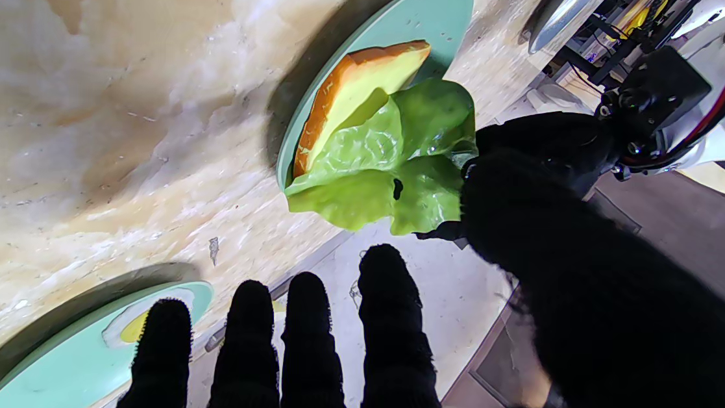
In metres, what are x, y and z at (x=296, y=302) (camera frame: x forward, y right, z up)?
(0.130, -0.025, -0.037)

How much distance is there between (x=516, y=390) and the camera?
1.972 feet

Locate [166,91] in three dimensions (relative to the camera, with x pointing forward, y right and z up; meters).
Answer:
(0.139, -0.080, 0.046)

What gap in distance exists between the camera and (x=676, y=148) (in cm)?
27.5

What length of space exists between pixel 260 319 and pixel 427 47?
0.729ft

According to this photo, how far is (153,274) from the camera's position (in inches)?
9.79

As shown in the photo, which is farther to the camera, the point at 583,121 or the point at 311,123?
the point at 583,121

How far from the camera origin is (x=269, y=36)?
0.519ft

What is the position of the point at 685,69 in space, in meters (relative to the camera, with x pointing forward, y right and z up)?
(0.233, 0.194, 0.081)

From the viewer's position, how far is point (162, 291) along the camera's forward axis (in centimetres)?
24.7

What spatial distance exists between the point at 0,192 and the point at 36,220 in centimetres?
2.5

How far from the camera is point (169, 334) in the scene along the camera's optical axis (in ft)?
0.375

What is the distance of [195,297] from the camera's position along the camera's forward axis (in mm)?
298

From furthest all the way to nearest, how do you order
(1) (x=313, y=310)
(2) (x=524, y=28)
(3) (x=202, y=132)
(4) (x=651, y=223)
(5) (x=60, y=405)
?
(4) (x=651, y=223)
(2) (x=524, y=28)
(5) (x=60, y=405)
(3) (x=202, y=132)
(1) (x=313, y=310)

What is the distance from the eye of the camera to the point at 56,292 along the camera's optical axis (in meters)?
0.180

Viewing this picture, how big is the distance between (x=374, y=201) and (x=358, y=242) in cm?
44.1

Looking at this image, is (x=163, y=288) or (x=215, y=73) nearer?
(x=215, y=73)

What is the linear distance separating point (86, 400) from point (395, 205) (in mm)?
327

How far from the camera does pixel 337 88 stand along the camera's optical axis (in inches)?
8.01

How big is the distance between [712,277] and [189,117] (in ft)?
3.667

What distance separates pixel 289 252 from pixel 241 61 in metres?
0.363

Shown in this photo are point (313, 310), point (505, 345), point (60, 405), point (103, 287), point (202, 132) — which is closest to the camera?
point (313, 310)
